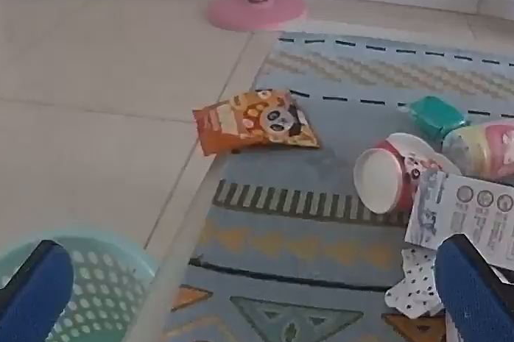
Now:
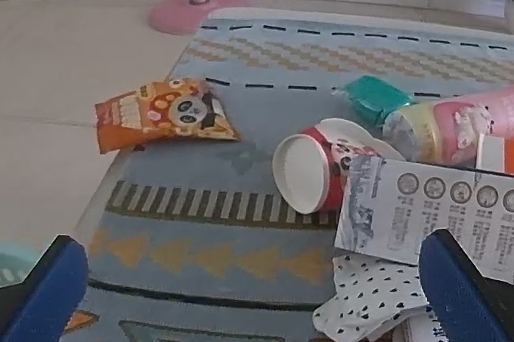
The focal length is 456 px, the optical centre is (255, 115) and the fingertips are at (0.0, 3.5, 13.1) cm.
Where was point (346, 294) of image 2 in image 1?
[413, 278]
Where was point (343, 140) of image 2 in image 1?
[412, 154]
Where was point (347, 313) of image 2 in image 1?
[415, 292]
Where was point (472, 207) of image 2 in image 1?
[512, 215]
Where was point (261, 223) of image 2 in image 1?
[343, 219]
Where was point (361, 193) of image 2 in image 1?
[428, 199]
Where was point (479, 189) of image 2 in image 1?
out of view
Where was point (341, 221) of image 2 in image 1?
[411, 221]
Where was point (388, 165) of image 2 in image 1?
[450, 178]
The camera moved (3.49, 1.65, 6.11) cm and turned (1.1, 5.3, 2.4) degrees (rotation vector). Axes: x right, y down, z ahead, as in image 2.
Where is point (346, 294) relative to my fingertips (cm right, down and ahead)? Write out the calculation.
Same point in image 1: (413, 278)
Lens distortion: too large to triangulate
Depth by eye ≈ 21.4 cm
Right of the camera ≈ 4.6 cm
Down from the camera ≈ 9.0 cm
Offset = (right, down, depth) - fingertips = (4.6, 9.0, 21.4) - (0.0, 3.5, 13.1) = (4.6, 5.5, 8.3) cm
Would closing now pinch that exact spot? no
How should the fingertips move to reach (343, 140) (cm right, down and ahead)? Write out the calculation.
Same point in image 1: (412, 154)
Lens distortion: too large to triangulate
Depth by eye ≈ 29.1 cm
Right of the camera = (x - centre x) · depth / focal length = (343 - 255) · 29.1 / 456 = 5.6 cm
Down from the camera = (y - centre y) · depth / focal length = (140 - 115) · 29.1 / 456 = 1.6 cm
Offset = (right, down, depth) - fingertips = (5.6, 1.6, 29.1) - (0.0, 3.5, 13.1) = (5.6, -1.9, 16.0) cm
Would closing now pinch that exact spot? no
